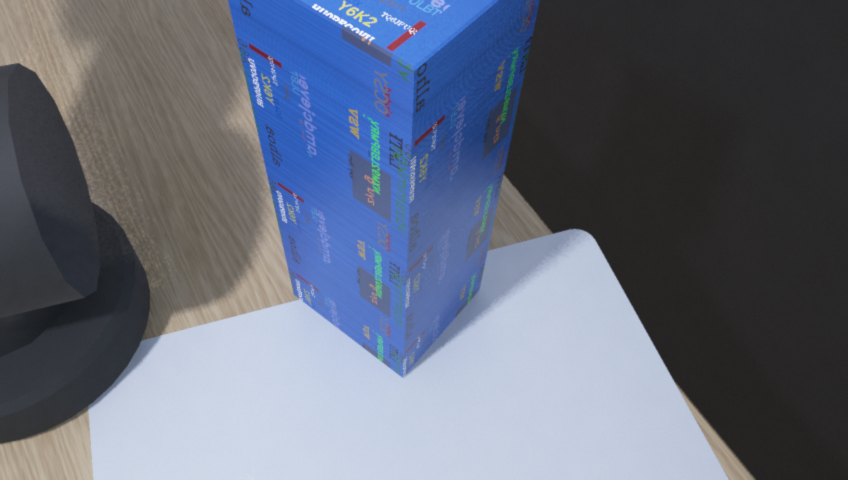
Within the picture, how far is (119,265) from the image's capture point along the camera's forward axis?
355mm

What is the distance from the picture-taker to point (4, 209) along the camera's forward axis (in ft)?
0.834

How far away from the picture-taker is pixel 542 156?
36.18 inches

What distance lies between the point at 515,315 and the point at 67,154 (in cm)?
23.7

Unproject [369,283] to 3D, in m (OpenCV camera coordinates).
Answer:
(-0.024, 0.019, 0.310)

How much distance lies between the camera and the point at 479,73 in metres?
0.229

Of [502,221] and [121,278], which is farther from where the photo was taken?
[502,221]

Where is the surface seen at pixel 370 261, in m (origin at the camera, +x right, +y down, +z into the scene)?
(-0.022, 0.009, 0.294)

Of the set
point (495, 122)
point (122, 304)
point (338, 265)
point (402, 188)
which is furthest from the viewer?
point (122, 304)

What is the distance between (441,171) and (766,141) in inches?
17.53

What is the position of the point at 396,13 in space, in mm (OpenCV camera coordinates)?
(-8, -65, 204)

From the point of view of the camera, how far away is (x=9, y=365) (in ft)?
1.058

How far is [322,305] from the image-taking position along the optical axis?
14.54 inches

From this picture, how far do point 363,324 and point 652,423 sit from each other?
153mm

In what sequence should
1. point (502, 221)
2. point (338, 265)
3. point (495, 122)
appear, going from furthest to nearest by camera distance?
1. point (502, 221)
2. point (338, 265)
3. point (495, 122)

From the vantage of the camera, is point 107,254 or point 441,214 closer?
point 441,214

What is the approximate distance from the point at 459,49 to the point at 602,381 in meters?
0.222

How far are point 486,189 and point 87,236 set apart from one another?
0.185 m

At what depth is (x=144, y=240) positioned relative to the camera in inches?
15.97

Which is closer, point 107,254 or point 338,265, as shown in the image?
point 338,265

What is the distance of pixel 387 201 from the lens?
250 millimetres

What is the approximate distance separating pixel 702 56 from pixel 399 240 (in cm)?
45.9

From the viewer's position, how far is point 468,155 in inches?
10.34
